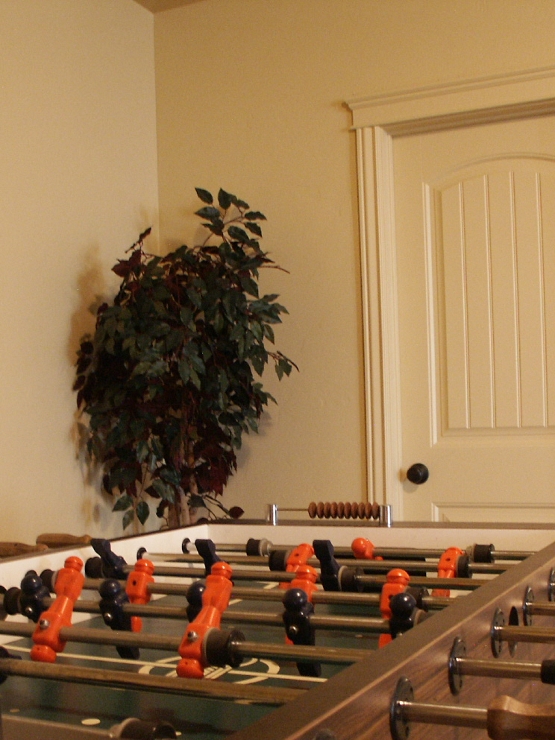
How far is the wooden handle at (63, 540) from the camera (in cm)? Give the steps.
Opposite edges: (36, 540), (90, 540)
Real size ≈ 11.6 cm
Size in the image = 90 − 36 = 54 px
Focal length ≈ 960 px
Depth = focal length × real size / size in the image = 960 × 11.6 / 54 = 206.2 cm
